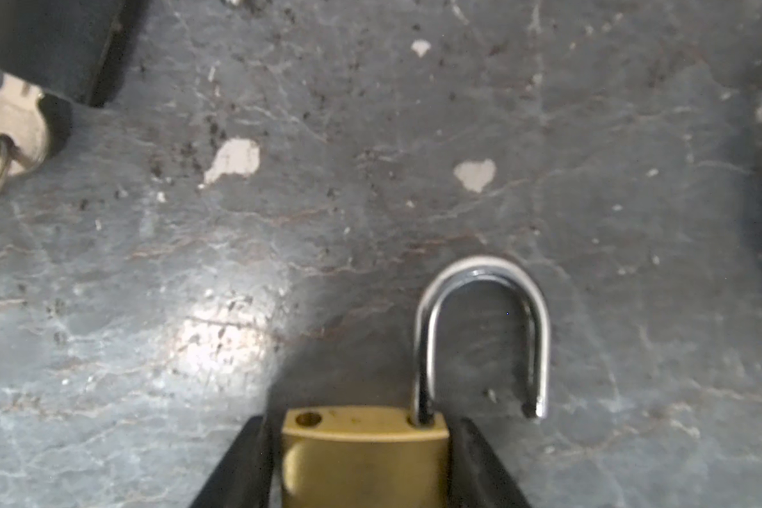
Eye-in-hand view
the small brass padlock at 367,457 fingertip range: 12 millimetres
